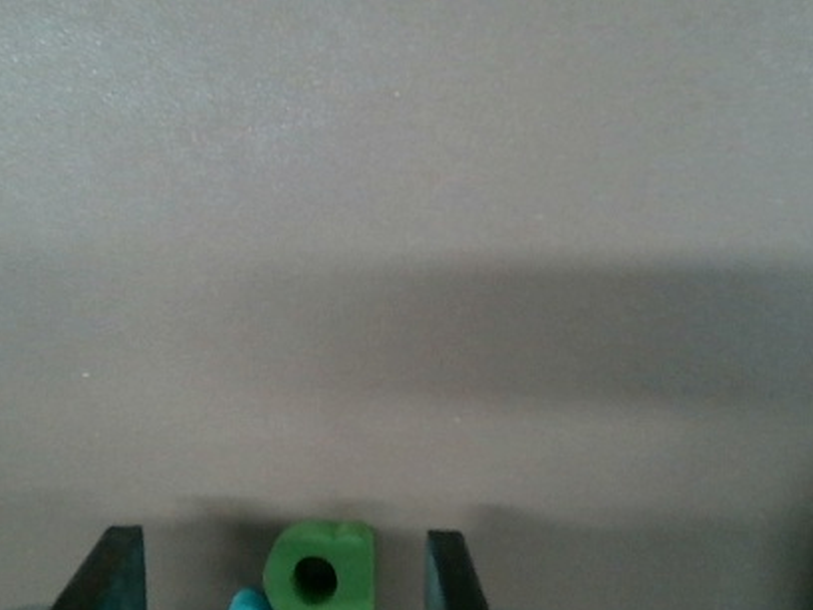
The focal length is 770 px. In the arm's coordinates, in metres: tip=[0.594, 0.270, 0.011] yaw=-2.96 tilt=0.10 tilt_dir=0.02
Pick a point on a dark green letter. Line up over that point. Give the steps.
Dark green letter: pixel (325, 589)
Going straight down, the gripper lands at: (295, 549)
Gap right in the picture: about 0.006 m
Gap up in the picture: about -0.012 m
Picture right, in the arm's axes = (cos(yaw), sin(yaw)) = (cos(-2.96), sin(-2.96)) = (-0.984, -0.181)
Picture up, in the arm's axes = (-sin(yaw), cos(yaw)) = (0.181, -0.984)
Move = gap right * picture right + gap up * picture up = 0.006 * (-0.984, -0.181) + (-0.012) * (0.181, -0.984) = (-0.008, 0.011) m
Goal = tip + move = (0.594, 0.270) + (-0.008, 0.011) = (0.586, 0.281) m
Length of the move = sqrt((-0.008)^2 + 0.011^2) = 0.014 m
Already lined up (within 0.02 m)? 0.014 < 0.02, so yes
